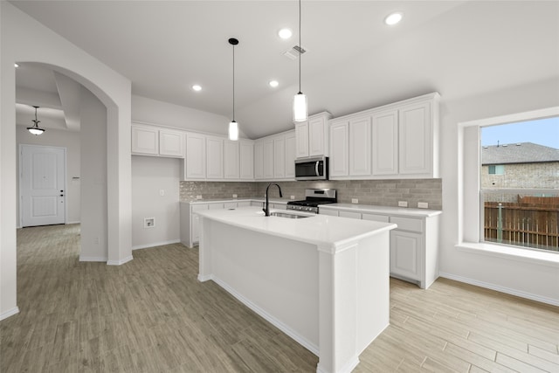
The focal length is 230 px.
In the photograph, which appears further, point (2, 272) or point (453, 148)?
point (453, 148)

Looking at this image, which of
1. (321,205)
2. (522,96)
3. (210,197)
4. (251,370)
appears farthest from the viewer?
(210,197)

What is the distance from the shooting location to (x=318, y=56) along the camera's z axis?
3074 millimetres

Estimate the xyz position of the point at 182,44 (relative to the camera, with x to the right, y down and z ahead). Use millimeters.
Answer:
(-1211, -1775, 2842)

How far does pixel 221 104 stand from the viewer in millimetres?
4910

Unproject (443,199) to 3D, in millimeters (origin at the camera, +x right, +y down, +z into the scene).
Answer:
(2283, 183, 3158)

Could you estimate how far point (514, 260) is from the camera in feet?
8.56

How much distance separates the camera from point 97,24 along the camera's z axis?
8.24 feet

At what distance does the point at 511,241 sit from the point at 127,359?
14.4 ft

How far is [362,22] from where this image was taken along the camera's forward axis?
241cm

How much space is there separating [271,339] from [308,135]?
3496mm

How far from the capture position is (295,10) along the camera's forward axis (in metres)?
2.25

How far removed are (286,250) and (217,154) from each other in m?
3.86

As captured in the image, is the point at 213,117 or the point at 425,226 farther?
the point at 213,117

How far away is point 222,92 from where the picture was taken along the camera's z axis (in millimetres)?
4285

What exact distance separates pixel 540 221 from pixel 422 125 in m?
1.80

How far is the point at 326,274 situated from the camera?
1460 mm

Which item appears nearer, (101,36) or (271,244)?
(271,244)

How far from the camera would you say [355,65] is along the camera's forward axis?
3.24m

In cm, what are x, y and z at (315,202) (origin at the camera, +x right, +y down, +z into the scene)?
(70, 30, 437)

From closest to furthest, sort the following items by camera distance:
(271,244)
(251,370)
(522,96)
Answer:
1. (251,370)
2. (271,244)
3. (522,96)

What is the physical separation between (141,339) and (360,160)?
3509 mm

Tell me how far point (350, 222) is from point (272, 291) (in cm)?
96
